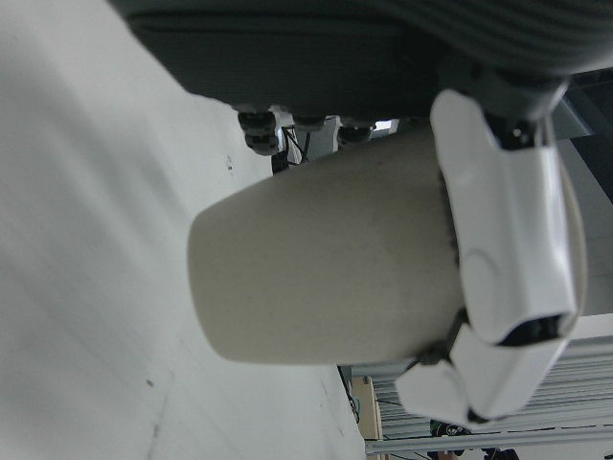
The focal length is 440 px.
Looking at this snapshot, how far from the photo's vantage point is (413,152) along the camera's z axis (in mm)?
112

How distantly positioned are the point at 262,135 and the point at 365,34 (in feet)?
0.306

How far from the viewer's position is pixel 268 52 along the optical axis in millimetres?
79

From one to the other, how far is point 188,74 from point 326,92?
0.089 feet

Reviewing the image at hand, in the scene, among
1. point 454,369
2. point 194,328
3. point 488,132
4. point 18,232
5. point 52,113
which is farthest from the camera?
point 194,328

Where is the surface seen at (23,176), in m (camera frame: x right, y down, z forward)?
(-0.125, -0.023, 0.194)

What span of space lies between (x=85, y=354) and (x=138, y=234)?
0.274ft

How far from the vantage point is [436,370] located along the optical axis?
0.337 ft

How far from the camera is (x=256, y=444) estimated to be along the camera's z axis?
0.431 meters

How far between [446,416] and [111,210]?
21.6 centimetres

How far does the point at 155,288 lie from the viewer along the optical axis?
0.290 meters

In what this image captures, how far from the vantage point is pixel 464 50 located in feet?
0.212

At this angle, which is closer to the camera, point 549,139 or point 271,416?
point 549,139

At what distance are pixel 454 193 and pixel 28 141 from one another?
19.6 centimetres

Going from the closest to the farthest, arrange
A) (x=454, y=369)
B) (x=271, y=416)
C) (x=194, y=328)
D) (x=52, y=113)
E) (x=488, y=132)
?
(x=488, y=132), (x=454, y=369), (x=52, y=113), (x=194, y=328), (x=271, y=416)

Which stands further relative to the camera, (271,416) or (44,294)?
(271,416)

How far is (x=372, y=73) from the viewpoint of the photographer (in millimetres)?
82

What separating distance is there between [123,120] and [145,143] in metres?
0.027

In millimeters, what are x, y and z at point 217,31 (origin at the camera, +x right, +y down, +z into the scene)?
(-15, -34, 76)

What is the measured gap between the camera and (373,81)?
0.275ft

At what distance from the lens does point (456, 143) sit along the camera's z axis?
7.9 cm

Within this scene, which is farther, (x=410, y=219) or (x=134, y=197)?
(x=134, y=197)

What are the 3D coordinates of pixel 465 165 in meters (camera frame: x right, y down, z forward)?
(0.028, -0.011, 0.078)
